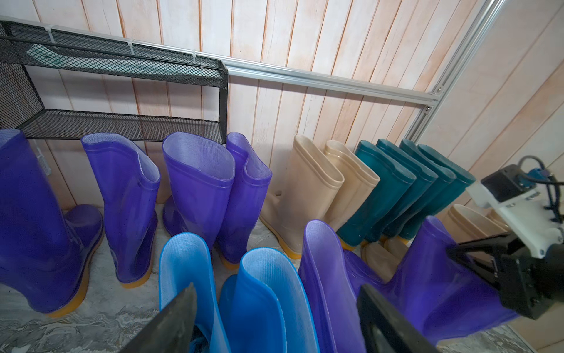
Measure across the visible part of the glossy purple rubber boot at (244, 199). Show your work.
Physical size ≈ 24.7 cm
Endpoints: (239, 261), (250, 144)
Size in the image = √((250 − 239)² + (261 − 144)²) = 118 px
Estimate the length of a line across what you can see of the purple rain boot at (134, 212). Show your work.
Physical size ≈ 27.3 cm
Endpoints: (114, 133), (150, 273)
Size in the image = √((150 − 114)² + (273 − 133)²) = 145 px
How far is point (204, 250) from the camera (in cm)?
20.8
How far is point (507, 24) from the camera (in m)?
0.531
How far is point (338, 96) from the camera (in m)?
0.593
